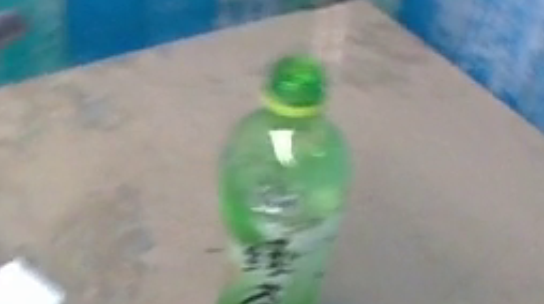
(1) In a coordinate system for this image where y increases upward, would the green bottle @ (285, 168) get a lower y value than the yellow-green cap @ (296, 93)? Answer in JSON.
Solution: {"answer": "yes"}
(2) If both sat the same distance from one lamp, which of the green bottle @ (285, 168) or the yellow-green cap @ (296, 93) would cast the smaller shadow? Answer in JSON.
Solution: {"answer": "the yellow-green cap"}
(3) A scanner reads this picture one horizontal line at a time, beginning with the bottom line. Which of the yellow-green cap @ (296, 93) or the green bottle @ (285, 168) does it reach first? Answer in JSON.
Solution: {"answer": "the green bottle"}
(4) With only a small cloth at hand, which would be harder to cover completely, the yellow-green cap @ (296, 93) or the green bottle @ (285, 168)? Answer in JSON.
Solution: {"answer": "the green bottle"}
